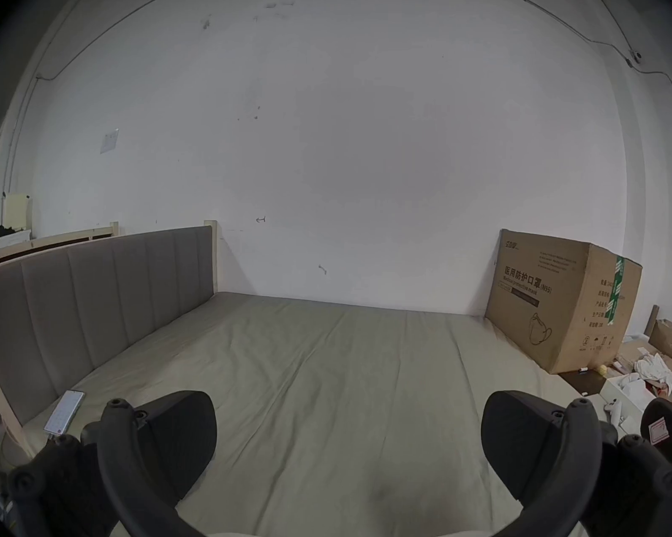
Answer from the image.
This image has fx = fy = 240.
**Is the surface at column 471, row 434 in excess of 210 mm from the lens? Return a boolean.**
true

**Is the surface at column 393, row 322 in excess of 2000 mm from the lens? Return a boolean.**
false

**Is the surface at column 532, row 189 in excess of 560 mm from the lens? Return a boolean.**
true

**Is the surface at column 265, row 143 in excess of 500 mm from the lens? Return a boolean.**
true

